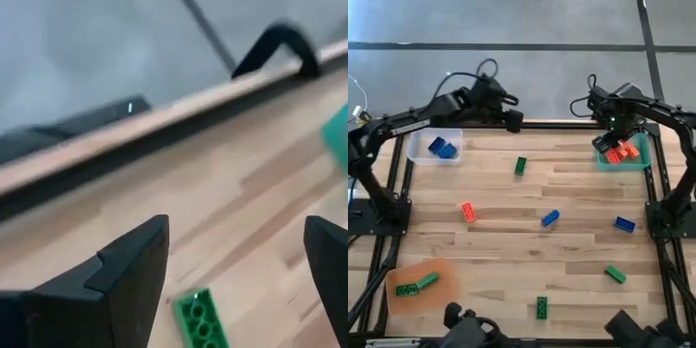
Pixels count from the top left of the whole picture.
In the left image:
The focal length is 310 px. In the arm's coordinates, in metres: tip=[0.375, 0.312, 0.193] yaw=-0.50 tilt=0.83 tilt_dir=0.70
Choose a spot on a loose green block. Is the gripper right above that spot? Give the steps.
Loose green block: at (201, 324)
Going straight down, the gripper lands at: (144, 281)
Offset right in the picture ≈ 0.049 m
Offset up in the picture ≈ -0.036 m
Picture right, in the arm's axes = (cos(yaw), sin(yaw)) = (cos(-0.50), sin(-0.50)) = (0.878, -0.479)
Picture up, in the arm's axes = (-sin(yaw), cos(yaw)) = (0.479, 0.878)
Move = offset right × picture right + offset up × picture up = 0.049 × (0.878, -0.479) + (-0.036) × (0.479, 0.878) = (0.026, -0.055) m
New position = tip + move = (0.375, 0.312) + (0.026, -0.055) = (0.401, 0.257) m
Distance to move = √(0.026² + (-0.055)²) = 0.061 m
Lined up (within 0.02 m)? 0.061 ≥ 0.02, so no
